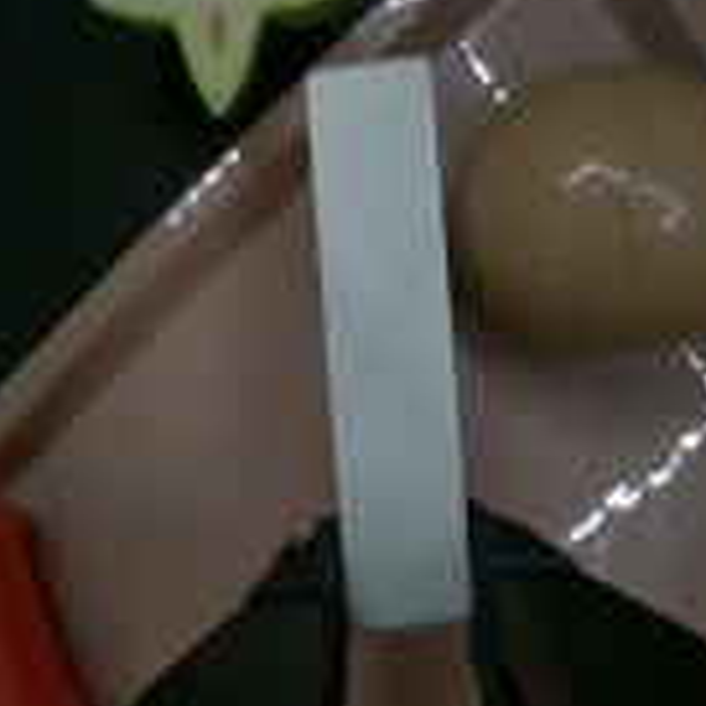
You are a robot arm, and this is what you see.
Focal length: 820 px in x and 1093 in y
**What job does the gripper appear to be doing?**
It seems to be picking up a pale block from the tray or placing it there.

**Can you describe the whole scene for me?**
A dark two-fingered gripper holds a long pale block over a glossy pinkish tray. A brown, egg-like object with a crack down it sits on the tray to the right, and a red object shows at the lower left. Beyond the tray's edge is a dark surface with part of a light green, pointed object on it.

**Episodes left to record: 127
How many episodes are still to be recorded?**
127 episodes

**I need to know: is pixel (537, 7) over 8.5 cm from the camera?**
yes

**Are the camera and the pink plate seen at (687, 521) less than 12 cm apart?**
no

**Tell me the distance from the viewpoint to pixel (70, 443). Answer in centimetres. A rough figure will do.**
17 cm, roughly.

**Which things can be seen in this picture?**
A pale rectangular block, dark gripper fingers, a brown cracked egg-like object, a pinkish tray, part of a red object and part of a green pointed object.

